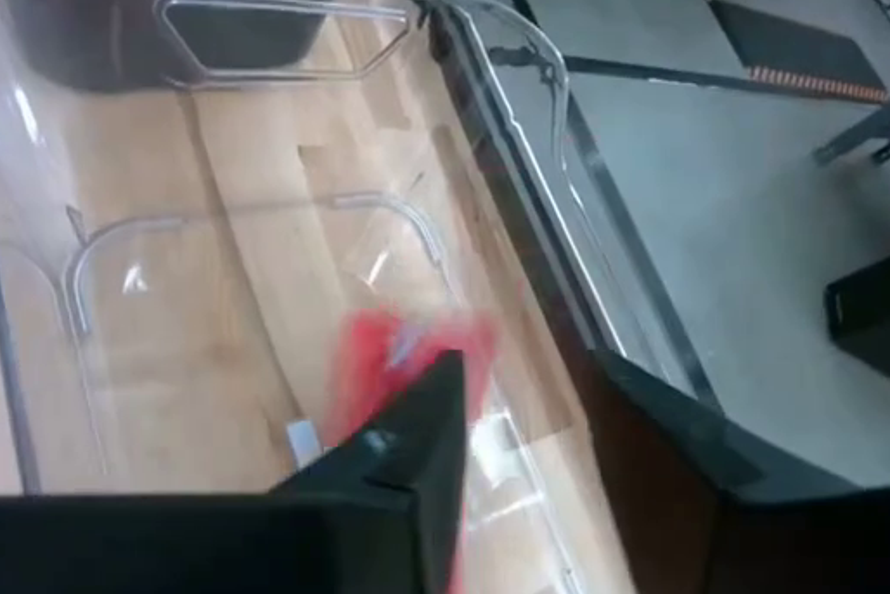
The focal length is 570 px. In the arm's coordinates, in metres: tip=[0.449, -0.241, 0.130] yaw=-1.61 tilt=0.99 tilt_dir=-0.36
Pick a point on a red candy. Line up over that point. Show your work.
Red candy: pixel (400, 368)
Going straight down, the gripper lands at: (361, 502)
Error right in the picture ≈ 0.005 m
Error up in the picture ≈ 0.048 m
Picture right, in the arm's axes = (cos(yaw), sin(yaw)) = (cos(-1.61), sin(-1.61)) = (-0.039, -0.999)
Picture up, in the arm's axes = (-sin(yaw), cos(yaw)) = (0.999, -0.039)
Move = error right * picture right + error up * picture up = 0.005 * (-0.039, -0.999) + 0.048 * (0.999, -0.039) = (0.048, -0.007) m
New position = tip + move = (0.449, -0.241) + (0.048, -0.007) = (0.497, -0.248) m
Length of the move = sqrt(0.048^2 + (-0.007)^2) = 0.049 m
Already lined up (within 0.02 m)? 0.049 >= 0.02, so no
